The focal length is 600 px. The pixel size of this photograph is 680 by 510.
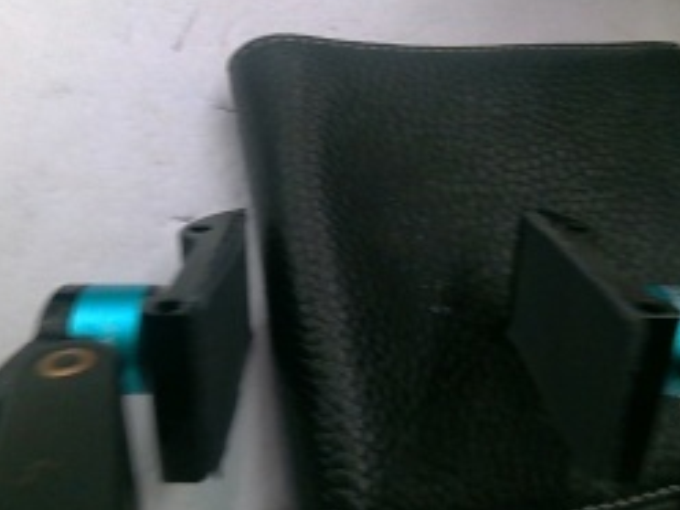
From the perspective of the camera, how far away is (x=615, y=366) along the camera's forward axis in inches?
2.73

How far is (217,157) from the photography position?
0.122m

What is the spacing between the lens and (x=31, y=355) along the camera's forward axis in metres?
0.065

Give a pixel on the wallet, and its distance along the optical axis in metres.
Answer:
(462, 154), 0.115 metres

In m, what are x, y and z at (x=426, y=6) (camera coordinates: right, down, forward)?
(0.023, -0.065, 0.157)

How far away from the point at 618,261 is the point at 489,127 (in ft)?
0.122

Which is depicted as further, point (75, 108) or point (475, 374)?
point (75, 108)

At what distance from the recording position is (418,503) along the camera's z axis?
0.087m

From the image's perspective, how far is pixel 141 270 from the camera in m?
0.108

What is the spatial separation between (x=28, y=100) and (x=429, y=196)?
0.269 feet

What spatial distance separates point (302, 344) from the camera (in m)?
0.085

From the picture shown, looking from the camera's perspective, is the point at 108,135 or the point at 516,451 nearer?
the point at 516,451

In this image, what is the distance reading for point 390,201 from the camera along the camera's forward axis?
0.107m

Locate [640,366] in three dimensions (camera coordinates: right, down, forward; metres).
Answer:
(0.033, 0.012, 0.067)

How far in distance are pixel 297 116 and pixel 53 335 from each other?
59mm

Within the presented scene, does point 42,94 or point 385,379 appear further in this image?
point 42,94

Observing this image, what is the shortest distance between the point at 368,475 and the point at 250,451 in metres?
0.022

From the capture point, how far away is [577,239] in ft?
0.269
